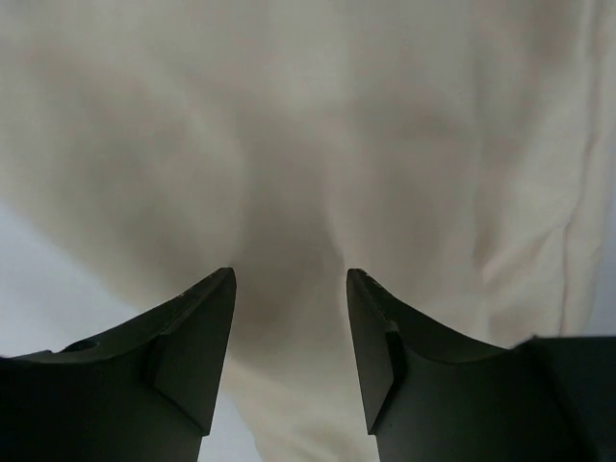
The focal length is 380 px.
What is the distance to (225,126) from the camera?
149mm

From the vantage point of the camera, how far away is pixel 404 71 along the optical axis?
5.63 inches

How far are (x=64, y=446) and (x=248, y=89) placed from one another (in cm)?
12.7

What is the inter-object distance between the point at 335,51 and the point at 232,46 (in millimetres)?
38

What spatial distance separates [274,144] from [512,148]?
103mm

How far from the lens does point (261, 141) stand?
0.499ft

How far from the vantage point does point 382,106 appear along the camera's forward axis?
15.1 cm

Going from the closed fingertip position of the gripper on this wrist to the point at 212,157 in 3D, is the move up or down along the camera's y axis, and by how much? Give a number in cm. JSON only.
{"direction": "up", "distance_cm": 4.9}

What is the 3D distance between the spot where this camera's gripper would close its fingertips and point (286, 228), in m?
0.029

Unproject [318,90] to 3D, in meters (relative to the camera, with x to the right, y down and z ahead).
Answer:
(0.007, -0.057, 0.148)

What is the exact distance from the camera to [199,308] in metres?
0.104

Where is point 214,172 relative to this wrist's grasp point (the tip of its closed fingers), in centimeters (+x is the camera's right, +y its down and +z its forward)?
(-3.2, -4.3, 0.8)

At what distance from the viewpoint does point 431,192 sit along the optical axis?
0.551 ft

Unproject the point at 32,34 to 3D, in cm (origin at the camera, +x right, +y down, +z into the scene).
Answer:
(-9.2, -6.9, 12.7)

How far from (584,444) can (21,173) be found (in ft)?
0.620

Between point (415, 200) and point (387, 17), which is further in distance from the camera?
point (415, 200)

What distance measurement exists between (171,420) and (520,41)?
165 mm

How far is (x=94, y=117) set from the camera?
14.4 centimetres

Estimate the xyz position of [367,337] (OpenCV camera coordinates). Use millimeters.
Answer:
(19, 29, 107)

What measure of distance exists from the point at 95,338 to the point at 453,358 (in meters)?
0.073

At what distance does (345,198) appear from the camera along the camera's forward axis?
0.165 metres

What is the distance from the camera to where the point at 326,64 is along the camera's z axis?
14.2 centimetres

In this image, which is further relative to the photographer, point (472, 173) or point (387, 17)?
point (472, 173)

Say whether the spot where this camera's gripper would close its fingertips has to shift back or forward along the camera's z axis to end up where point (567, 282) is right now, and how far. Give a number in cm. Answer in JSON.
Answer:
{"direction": "forward", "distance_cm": 5.8}
